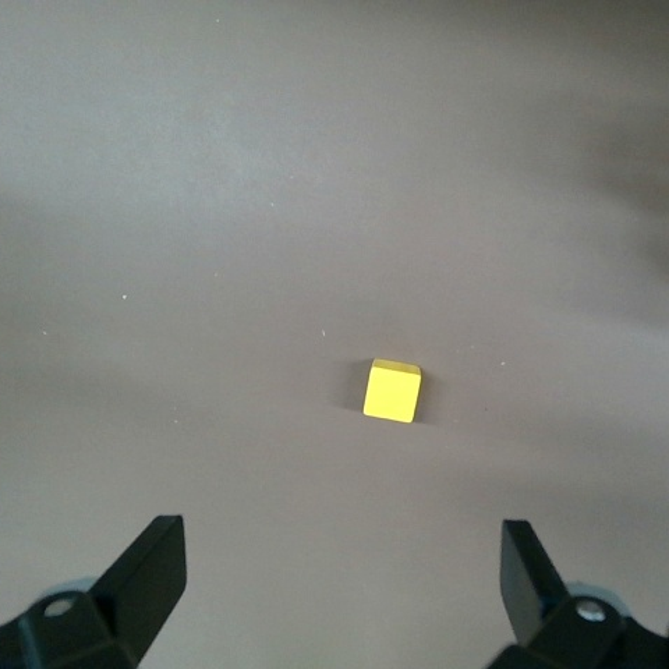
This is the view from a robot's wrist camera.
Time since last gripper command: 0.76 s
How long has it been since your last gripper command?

It has been 0.76 seconds since the last gripper command.

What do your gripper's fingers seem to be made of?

They seem to be made of black plastic or metal.

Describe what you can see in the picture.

A small yellow block sits on a plain grey surface speckled with a few tiny white bits, with two black gripper fingers at the bottom corners.

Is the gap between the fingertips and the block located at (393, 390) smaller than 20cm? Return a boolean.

false

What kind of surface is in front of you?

A plain grey, flat surface

